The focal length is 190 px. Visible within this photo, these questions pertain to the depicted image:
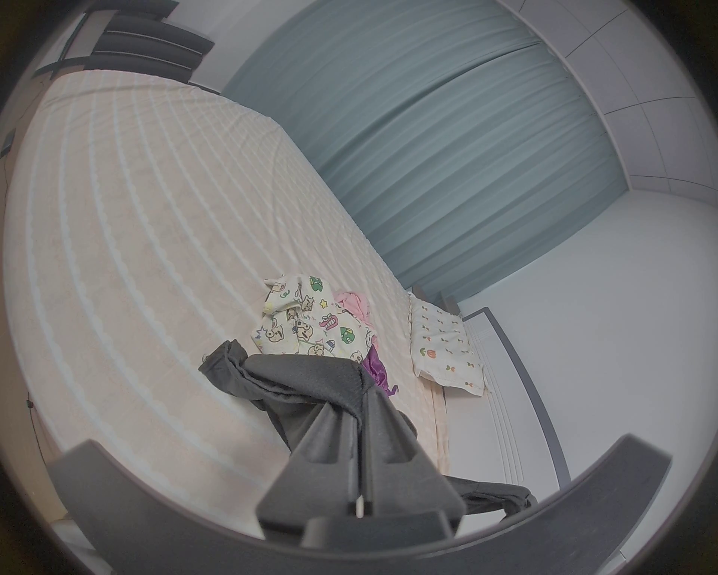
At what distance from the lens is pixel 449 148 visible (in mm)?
1165

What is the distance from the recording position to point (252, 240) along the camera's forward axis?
44.8cm

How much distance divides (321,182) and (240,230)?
893mm

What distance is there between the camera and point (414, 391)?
0.707 metres

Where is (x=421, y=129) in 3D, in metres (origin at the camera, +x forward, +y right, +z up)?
(1.164, 0.468, 1.173)

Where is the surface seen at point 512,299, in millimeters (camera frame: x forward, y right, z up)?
(1155, 1091, -87)

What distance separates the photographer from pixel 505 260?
4.539 ft

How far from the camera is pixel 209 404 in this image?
0.697ft

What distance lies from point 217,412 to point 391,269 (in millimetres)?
1562

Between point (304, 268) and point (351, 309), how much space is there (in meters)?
0.190

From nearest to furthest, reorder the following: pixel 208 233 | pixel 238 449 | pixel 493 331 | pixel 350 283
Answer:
1. pixel 238 449
2. pixel 208 233
3. pixel 350 283
4. pixel 493 331

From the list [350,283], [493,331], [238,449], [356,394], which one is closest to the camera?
[356,394]

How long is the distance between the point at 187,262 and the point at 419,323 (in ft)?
3.398

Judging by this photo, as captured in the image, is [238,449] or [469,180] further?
[469,180]

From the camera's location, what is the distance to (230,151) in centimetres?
52.6

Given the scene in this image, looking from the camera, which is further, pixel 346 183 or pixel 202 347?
pixel 346 183

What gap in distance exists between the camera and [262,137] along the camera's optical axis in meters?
0.788

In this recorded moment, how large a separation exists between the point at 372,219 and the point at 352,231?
1.626 ft

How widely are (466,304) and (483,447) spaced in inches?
46.03

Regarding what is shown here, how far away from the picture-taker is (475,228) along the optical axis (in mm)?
1348

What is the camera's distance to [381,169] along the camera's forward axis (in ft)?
4.441

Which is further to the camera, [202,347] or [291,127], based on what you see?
[291,127]

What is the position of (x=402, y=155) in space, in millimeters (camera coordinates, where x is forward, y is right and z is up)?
(1277, 336, 993)
